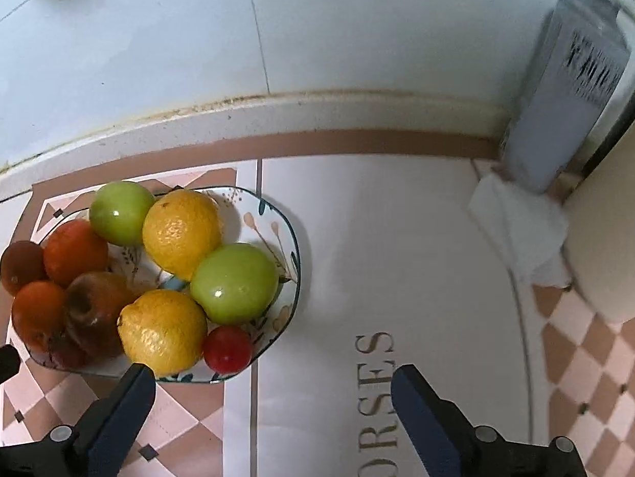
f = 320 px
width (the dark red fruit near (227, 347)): 3.0 centimetres
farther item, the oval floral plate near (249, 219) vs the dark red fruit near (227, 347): the oval floral plate
